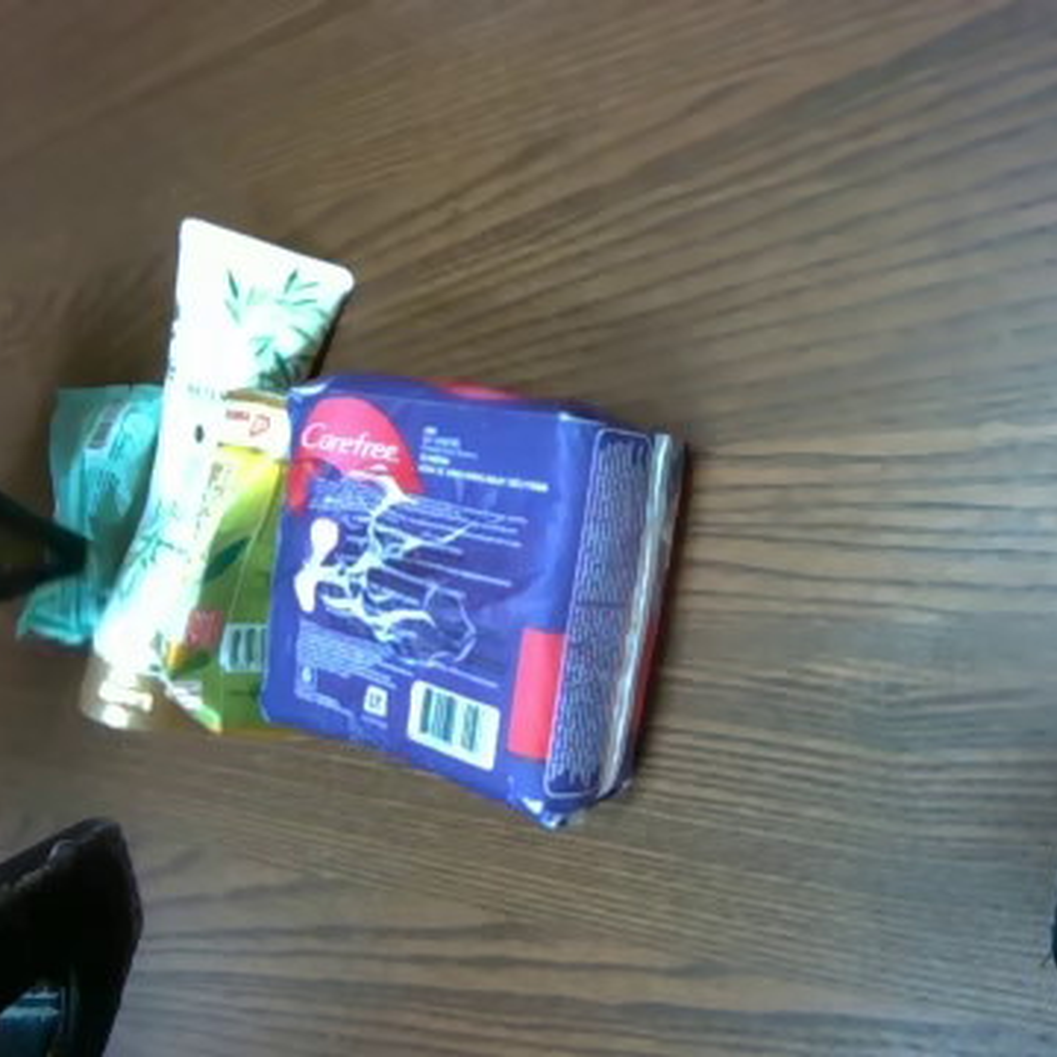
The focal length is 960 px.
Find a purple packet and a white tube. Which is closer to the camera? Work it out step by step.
Purple packet: pixel (468, 600), depth ≈ 28.4 cm
White tube: pixel (218, 412), depth ≈ 37.6 cm
Comparison: 28.4 < 37.6
Closer to the camera: purple packet
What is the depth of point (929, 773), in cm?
26.9
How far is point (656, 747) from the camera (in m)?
0.313
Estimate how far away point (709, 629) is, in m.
0.306
